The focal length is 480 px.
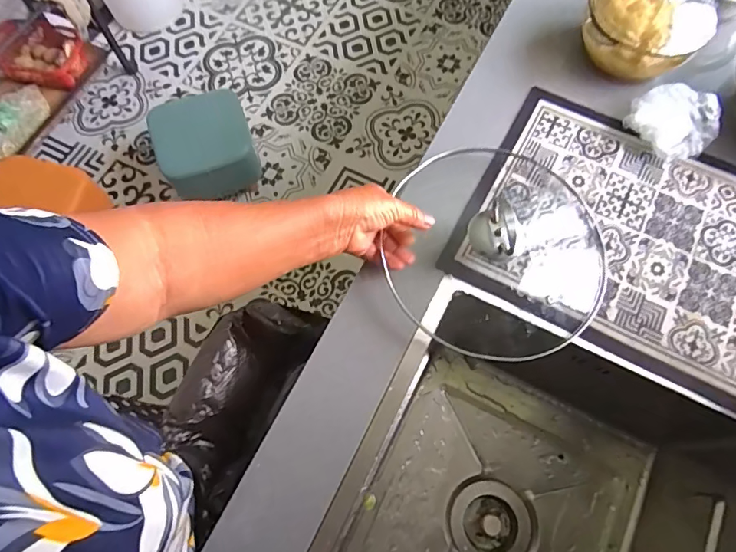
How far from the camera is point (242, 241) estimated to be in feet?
1.346

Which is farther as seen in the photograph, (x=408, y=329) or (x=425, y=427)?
(x=425, y=427)

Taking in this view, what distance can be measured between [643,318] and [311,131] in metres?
1.326

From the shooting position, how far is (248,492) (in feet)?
1.564

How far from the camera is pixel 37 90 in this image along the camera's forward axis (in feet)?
5.199

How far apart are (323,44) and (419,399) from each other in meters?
1.517

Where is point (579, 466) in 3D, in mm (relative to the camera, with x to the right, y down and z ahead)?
(296, 266, 665)

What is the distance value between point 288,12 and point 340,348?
5.660 feet

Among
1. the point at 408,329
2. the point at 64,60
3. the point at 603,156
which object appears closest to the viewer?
the point at 408,329

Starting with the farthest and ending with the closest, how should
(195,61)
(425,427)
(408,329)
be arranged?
(195,61)
(425,427)
(408,329)

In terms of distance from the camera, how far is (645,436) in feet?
2.198

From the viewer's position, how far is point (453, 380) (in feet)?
2.327

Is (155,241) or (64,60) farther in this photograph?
(64,60)

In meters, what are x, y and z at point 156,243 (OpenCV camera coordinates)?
(-0.162, -0.025, 0.366)

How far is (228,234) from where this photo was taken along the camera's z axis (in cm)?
40.4

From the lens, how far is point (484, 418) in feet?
2.273

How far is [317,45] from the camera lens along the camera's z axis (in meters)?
1.778

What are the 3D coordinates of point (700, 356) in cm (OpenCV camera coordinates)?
(36.4, 8.8, 52.2)

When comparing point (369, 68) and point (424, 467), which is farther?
point (369, 68)

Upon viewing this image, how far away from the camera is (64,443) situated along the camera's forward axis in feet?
0.834

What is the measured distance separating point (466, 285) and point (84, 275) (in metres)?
0.399

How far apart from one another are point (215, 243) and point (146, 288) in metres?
0.067

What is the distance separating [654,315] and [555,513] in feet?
1.003
